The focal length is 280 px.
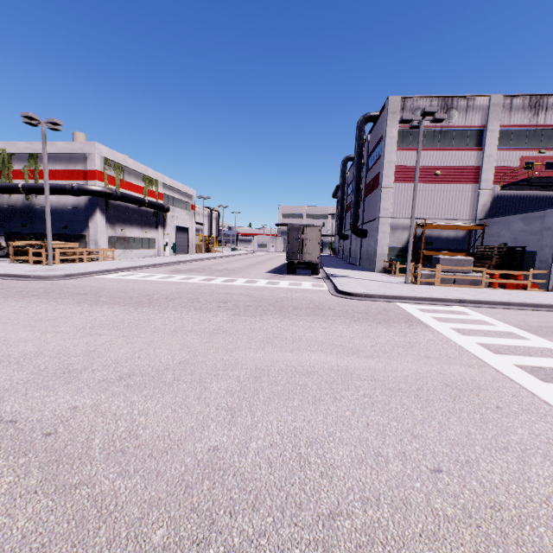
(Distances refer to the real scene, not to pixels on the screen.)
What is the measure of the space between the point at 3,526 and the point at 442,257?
19.5 m

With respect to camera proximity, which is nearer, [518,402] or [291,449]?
[291,449]

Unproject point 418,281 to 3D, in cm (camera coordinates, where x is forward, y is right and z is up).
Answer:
(1703, 876, -29)

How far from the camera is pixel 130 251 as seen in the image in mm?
31594

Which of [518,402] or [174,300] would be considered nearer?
[518,402]

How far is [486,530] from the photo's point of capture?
2.43 metres

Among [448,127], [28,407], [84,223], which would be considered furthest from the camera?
[84,223]

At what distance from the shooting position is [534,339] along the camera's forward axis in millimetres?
7984

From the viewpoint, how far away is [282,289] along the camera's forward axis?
15.0 meters

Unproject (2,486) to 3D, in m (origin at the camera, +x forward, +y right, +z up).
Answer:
(2.66, -2.64, -2.03)

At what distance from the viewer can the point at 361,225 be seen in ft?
106

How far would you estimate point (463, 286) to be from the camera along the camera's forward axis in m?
16.8

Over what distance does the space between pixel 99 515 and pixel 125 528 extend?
30cm

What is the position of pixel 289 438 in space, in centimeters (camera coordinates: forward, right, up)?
(348, 17, -204)

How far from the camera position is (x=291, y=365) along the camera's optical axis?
5625mm

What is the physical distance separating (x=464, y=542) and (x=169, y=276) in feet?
62.3

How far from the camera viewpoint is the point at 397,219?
24.5 metres

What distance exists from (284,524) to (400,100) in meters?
29.0

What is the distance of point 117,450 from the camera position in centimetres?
317

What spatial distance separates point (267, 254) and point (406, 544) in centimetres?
6492

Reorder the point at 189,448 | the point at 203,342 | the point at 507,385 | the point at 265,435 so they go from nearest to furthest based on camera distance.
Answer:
1. the point at 189,448
2. the point at 265,435
3. the point at 507,385
4. the point at 203,342

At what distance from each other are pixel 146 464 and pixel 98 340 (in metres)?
4.60

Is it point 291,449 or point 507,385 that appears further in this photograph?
point 507,385
